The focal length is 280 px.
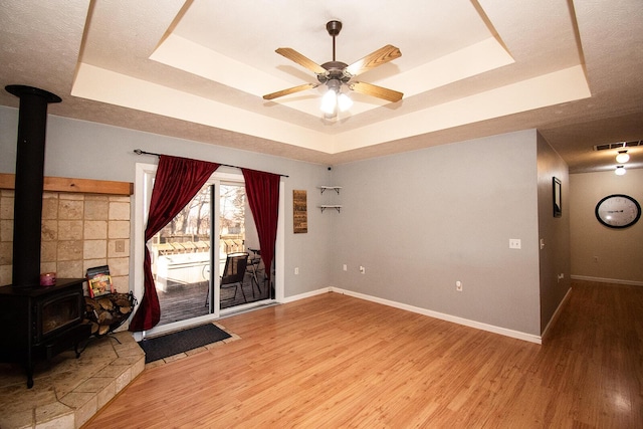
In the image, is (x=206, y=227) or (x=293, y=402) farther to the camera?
(x=206, y=227)

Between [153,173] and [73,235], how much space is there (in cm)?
109

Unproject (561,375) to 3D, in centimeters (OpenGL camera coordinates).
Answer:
(229, -153, -268)

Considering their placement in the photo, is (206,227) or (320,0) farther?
(206,227)

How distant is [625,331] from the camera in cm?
369

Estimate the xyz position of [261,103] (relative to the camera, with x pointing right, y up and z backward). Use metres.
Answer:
(-0.72, 1.33, -3.38)

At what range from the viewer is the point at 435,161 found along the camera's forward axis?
4.27 m

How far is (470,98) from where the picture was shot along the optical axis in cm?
321

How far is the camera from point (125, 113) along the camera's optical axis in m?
2.92

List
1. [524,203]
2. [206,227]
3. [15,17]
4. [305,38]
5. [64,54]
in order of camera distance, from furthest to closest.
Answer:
[206,227], [524,203], [305,38], [64,54], [15,17]

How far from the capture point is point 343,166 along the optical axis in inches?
220

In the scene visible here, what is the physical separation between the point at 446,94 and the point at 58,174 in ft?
14.2

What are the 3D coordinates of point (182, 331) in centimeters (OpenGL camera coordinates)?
(-184, -154, -371)

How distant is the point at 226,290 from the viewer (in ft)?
17.7

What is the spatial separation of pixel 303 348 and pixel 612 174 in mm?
7879

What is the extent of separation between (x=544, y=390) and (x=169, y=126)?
15.2 feet

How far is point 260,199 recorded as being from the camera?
15.1 feet

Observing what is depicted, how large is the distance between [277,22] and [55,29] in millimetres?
1471

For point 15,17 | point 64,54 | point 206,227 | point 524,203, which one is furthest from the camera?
point 206,227

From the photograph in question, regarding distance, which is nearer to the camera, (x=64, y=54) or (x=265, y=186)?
(x=64, y=54)

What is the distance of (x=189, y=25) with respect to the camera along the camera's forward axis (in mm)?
2363

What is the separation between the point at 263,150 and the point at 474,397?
4.00 meters

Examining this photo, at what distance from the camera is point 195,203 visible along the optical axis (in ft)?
14.2
